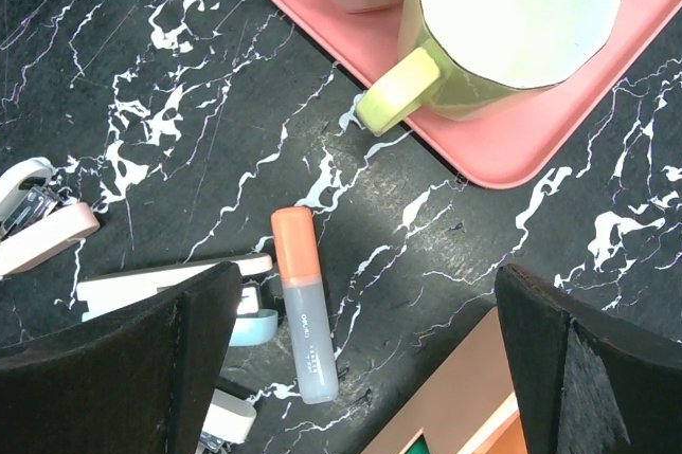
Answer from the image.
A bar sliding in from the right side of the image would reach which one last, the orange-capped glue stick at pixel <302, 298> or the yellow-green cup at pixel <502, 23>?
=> the orange-capped glue stick
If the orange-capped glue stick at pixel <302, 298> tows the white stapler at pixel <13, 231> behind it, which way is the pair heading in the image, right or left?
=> right
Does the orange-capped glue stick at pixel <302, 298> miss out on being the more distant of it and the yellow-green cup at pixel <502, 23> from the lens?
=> no
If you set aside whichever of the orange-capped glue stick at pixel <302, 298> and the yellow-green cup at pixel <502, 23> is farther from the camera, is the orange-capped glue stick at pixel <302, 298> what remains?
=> no
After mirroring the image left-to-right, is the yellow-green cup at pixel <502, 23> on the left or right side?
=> left
